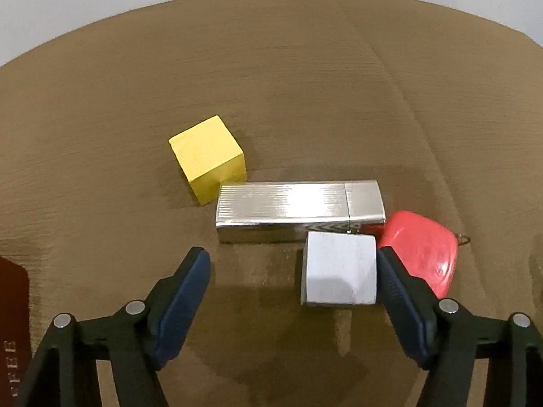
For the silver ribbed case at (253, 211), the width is 28 millimetres.
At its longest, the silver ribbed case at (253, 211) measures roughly 79 millimetres.
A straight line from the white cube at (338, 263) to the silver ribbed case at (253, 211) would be 45 millimetres long.
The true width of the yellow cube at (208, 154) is 30 millimetres.
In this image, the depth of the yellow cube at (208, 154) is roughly 130 millimetres.
